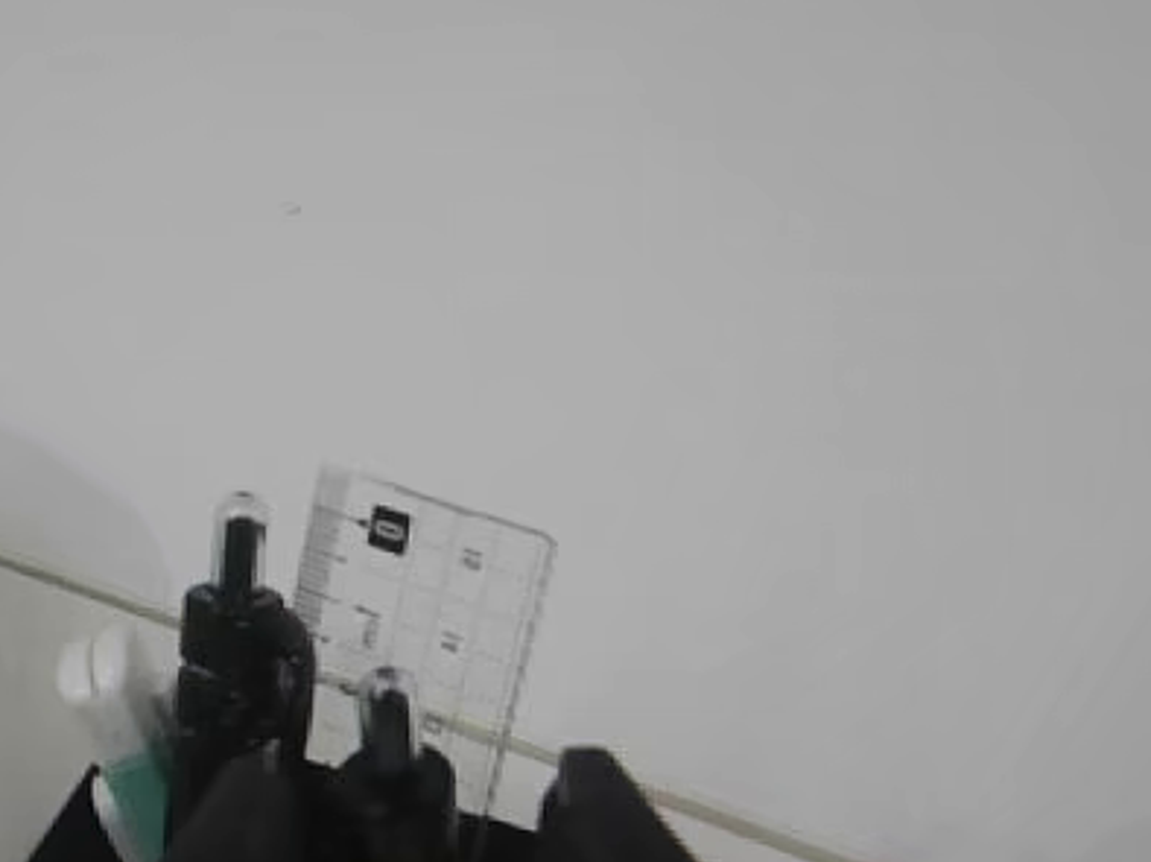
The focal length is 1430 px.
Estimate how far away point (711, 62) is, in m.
0.538
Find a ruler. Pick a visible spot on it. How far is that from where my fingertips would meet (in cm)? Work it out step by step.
Where the fingertips would meet: at (409, 794), depth ≈ 12.1 cm
Ruler: at (427, 585), depth ≈ 15.8 cm
Forward = object depth - fingertip depth = 15.8 - 12.1 = 3.7 cm
Right of the fingertips ≈ 0.2 cm
Down from the fingertips ≈ -1.5 cm
Total distance = √(forward² + right² + down²) = √(3.7² + 0.2² + (-1.5)²) = 4.0 cm
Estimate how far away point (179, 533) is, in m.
0.355
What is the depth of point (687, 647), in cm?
32.9
